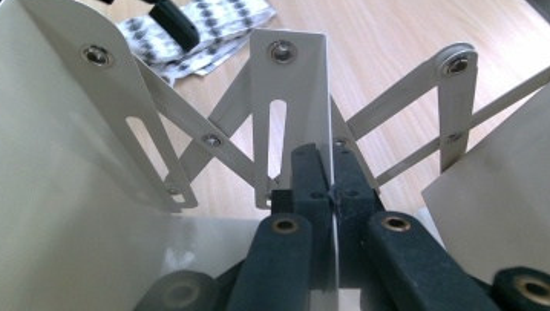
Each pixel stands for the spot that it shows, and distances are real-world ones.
how far is it the spot at [353, 250] to the spot at [392, 32]
approx. 36.3 centimeters
Distance from camera to the spot at [392, 32] minus distance to the spot at [161, 25]: what is it?
approx. 11.7 centimeters
Tell which is farther away: the spot at [353, 250] or the spot at [426, 184].
the spot at [426, 184]
What's the distance from my viewpoint to the spot at [423, 169]?
approx. 29.0 centimeters
What is the distance between the camera and the spot at [219, 199]?
approx. 27.1 centimeters
How far away does the spot at [354, 241] sit from the point where this was shot?
approx. 7.7 centimeters
